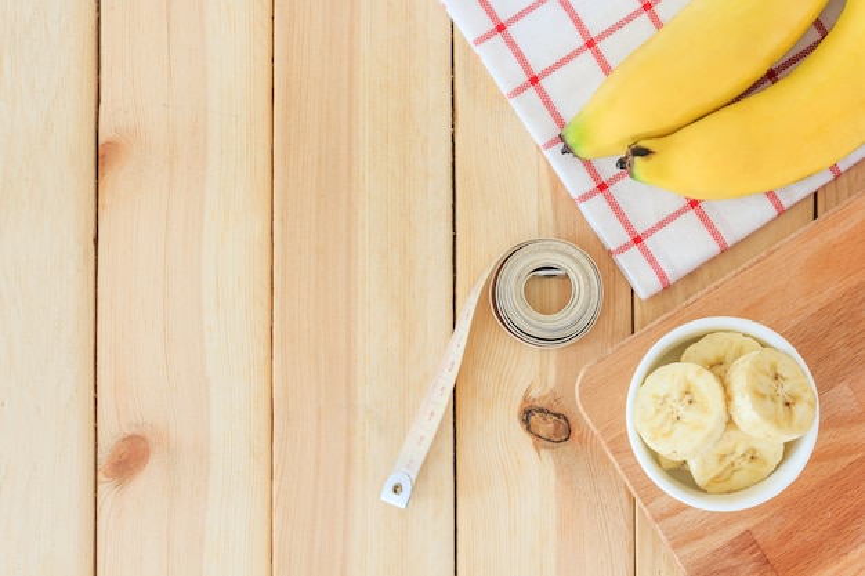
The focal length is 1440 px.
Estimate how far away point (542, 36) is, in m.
0.62
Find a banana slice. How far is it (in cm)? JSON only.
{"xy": [735, 462], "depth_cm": 56.2}
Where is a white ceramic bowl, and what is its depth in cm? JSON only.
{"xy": [683, 477], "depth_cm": 57.5}
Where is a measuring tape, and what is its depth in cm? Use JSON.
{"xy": [514, 325], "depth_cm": 61.5}
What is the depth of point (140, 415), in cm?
63.6
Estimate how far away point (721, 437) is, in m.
0.56
